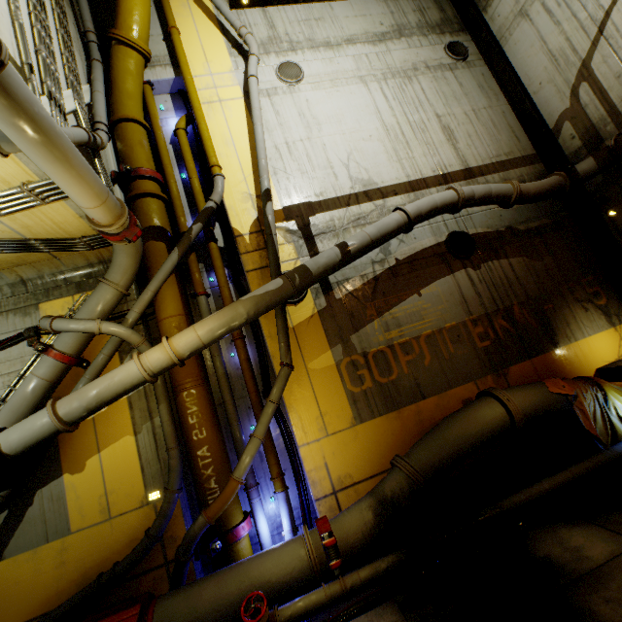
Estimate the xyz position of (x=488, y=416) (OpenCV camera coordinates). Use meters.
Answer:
(3.34, 1.99, 5.86)

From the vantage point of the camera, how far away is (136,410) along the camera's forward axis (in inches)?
246

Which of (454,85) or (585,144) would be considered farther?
(454,85)

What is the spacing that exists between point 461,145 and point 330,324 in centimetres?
679

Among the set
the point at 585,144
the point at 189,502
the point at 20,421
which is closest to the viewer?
the point at 20,421

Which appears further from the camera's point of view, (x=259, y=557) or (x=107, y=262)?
(x=107, y=262)

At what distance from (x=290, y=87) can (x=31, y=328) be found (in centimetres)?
881

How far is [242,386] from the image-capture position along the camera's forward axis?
705 cm

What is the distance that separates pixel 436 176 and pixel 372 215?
2384 mm

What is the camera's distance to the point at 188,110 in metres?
8.70

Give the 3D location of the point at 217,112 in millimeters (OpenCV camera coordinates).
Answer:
(-2521, -5342, 8359)

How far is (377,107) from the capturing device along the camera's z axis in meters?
9.12

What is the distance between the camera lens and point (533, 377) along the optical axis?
24.7ft

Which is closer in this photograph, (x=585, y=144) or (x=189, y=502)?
(x=189, y=502)

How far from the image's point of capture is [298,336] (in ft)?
23.1

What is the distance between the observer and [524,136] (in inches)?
376

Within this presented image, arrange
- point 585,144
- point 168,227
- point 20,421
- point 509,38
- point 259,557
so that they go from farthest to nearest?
point 509,38, point 585,144, point 168,227, point 20,421, point 259,557

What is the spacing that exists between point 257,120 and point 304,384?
6543 mm

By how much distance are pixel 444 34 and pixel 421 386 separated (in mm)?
11511

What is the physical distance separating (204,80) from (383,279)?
24.2 feet

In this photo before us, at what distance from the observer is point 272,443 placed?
646 cm

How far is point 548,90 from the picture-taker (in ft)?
29.1

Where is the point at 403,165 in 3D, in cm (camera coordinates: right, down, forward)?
(259, -406, 869)
